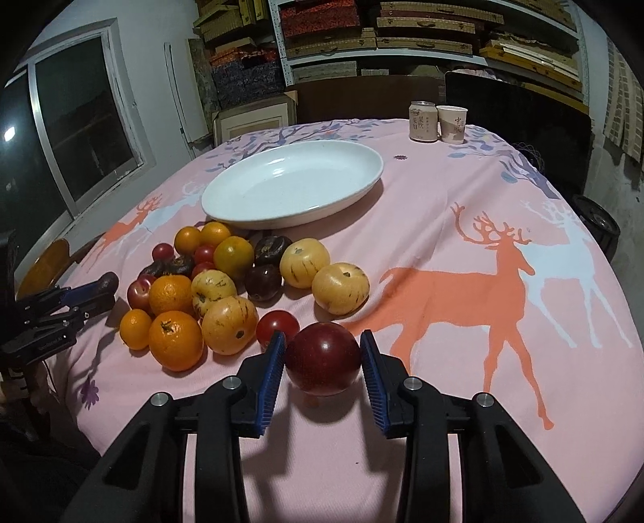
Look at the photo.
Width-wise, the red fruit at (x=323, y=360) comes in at 36 mm.
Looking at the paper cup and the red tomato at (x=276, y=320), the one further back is the paper cup.
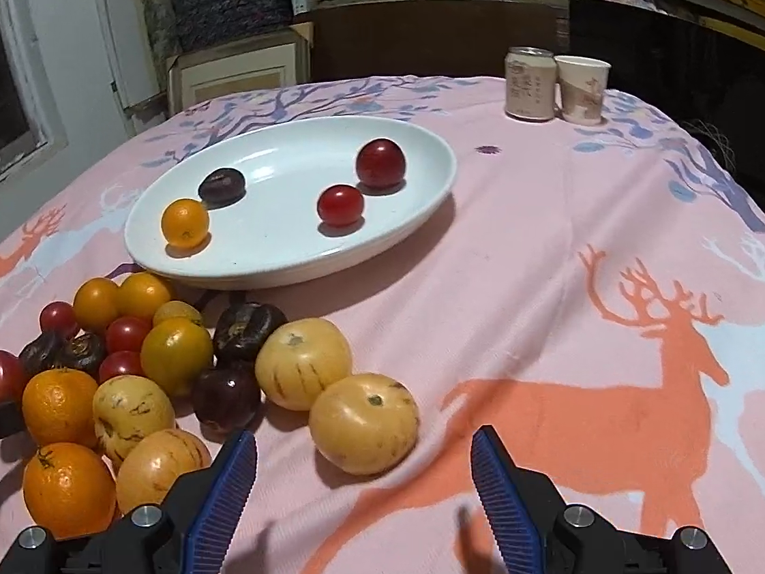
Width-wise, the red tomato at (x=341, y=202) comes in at 30 mm.
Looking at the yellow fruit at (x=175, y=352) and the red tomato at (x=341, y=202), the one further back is the red tomato.
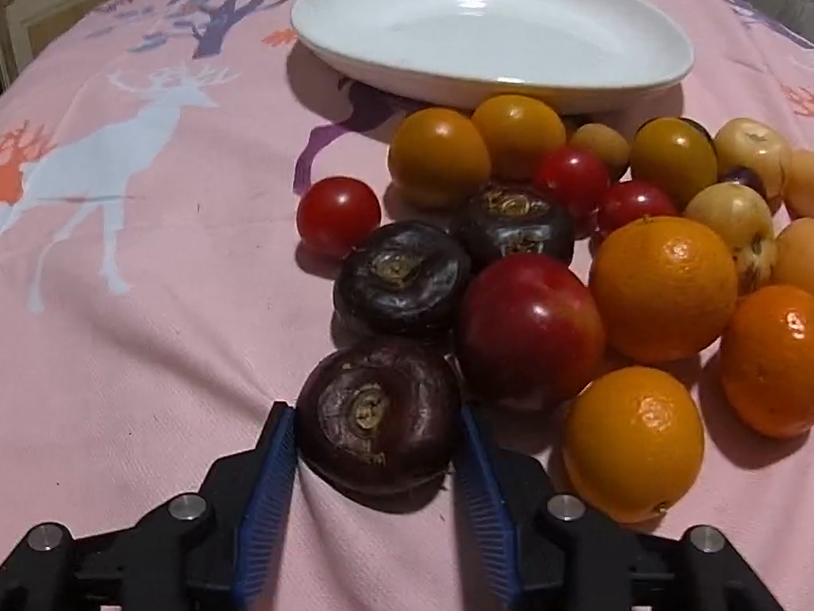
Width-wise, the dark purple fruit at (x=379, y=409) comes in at 40 mm.
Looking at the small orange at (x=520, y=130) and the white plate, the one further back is the white plate.
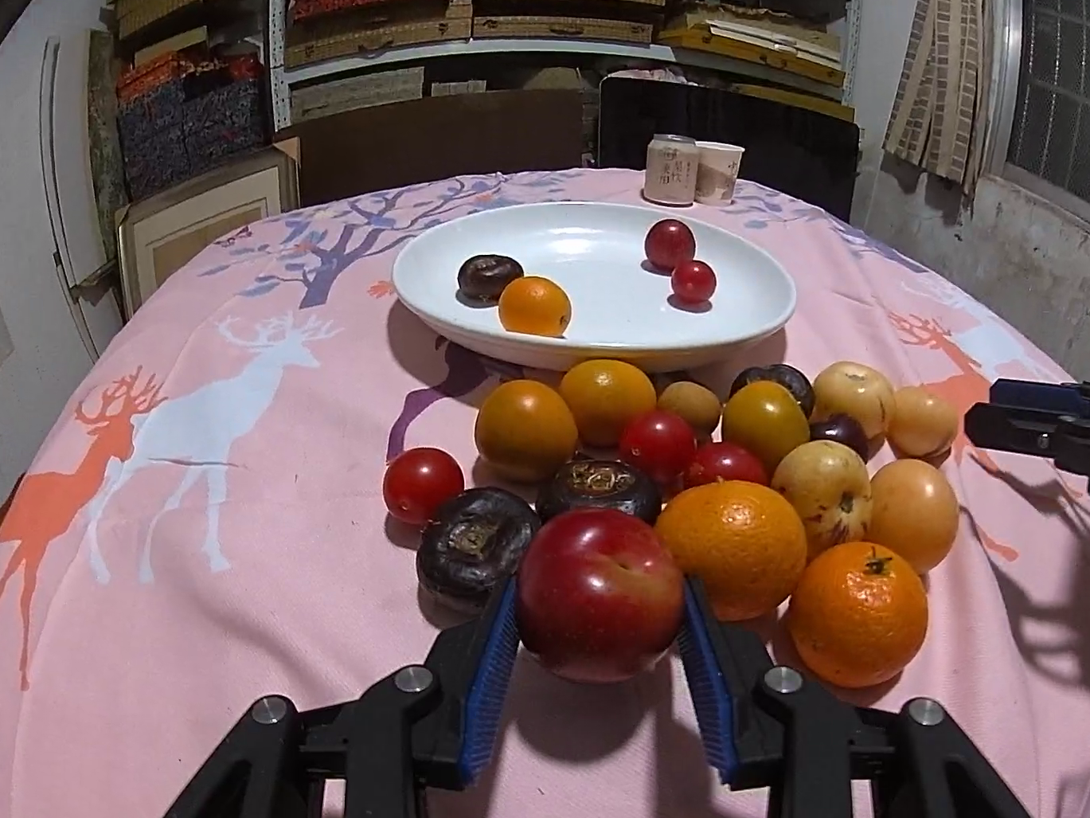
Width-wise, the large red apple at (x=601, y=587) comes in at 35 mm.
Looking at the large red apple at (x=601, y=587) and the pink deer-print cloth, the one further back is the pink deer-print cloth.
